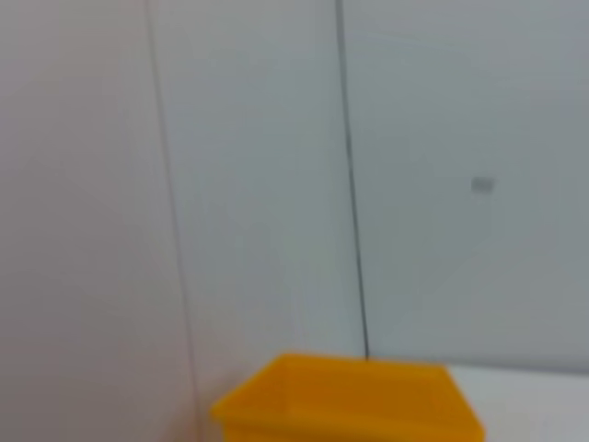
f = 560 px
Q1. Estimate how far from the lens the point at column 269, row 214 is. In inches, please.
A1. 27.8 inches

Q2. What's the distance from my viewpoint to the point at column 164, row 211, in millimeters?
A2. 553 millimeters

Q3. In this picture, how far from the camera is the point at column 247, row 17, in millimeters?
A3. 678 millimeters

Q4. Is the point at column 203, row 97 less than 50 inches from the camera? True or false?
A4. true

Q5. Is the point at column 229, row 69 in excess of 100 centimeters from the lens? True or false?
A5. false

